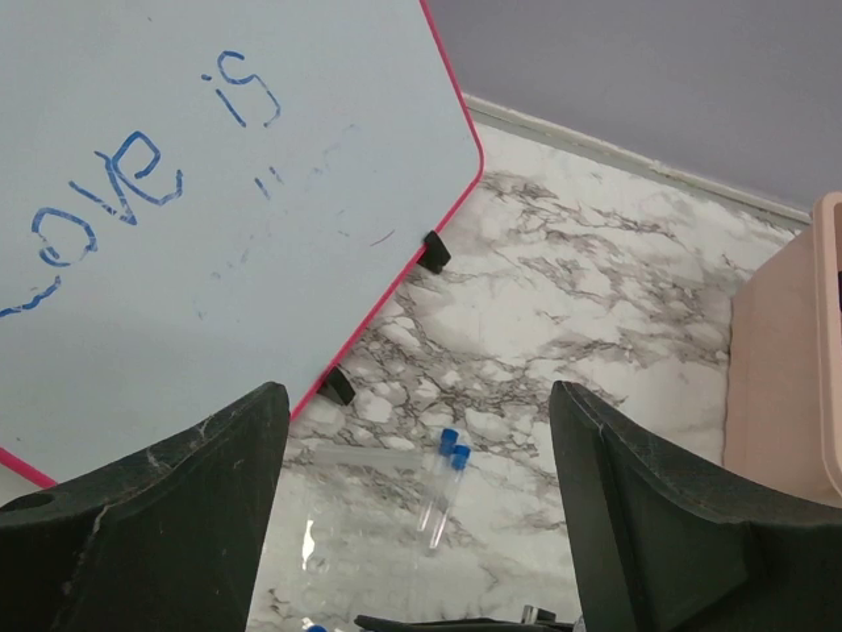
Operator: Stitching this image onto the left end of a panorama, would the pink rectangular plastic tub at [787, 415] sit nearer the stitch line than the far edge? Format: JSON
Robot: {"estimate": "yes"}
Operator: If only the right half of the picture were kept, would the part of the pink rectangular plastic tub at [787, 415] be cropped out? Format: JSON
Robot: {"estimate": "no"}
